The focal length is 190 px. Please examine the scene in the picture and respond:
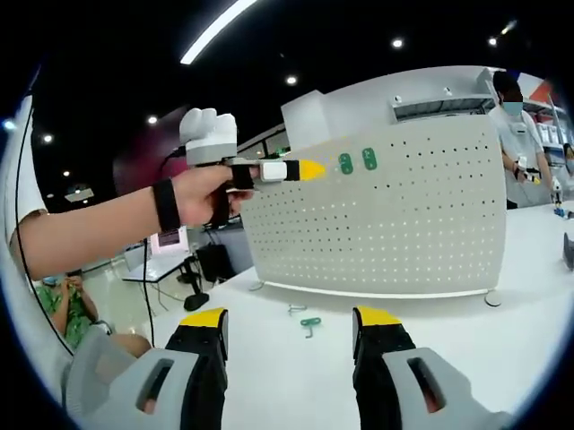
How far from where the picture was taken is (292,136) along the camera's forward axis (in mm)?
2829

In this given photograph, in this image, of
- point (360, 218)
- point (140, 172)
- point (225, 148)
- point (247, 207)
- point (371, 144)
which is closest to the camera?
point (225, 148)

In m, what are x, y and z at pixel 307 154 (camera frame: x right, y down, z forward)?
(0.039, -0.154, 0.416)

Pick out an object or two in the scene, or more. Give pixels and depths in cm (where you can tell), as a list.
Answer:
- pegboard (395,224): 34.0 cm
- table (502,358)

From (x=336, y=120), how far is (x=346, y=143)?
8.836ft

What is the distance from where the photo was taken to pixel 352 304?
402 mm

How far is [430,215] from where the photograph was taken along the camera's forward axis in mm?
292

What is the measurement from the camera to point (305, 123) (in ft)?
8.701

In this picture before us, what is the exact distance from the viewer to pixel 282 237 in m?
0.522

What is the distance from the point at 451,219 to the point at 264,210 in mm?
472

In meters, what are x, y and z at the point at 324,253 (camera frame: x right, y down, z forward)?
(0.084, 0.078, 0.457)

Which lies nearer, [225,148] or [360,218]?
[225,148]

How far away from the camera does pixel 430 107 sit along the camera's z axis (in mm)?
1500

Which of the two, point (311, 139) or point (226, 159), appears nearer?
point (226, 159)

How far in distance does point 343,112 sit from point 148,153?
2704 millimetres

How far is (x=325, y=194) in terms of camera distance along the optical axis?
416 mm

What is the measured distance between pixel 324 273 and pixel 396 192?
10.61 inches

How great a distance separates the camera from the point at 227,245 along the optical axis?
8.561ft
